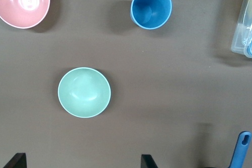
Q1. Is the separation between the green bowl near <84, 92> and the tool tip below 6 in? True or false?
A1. false

